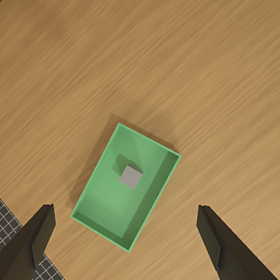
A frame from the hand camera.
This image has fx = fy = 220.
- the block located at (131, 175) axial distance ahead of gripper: 23.5 cm.
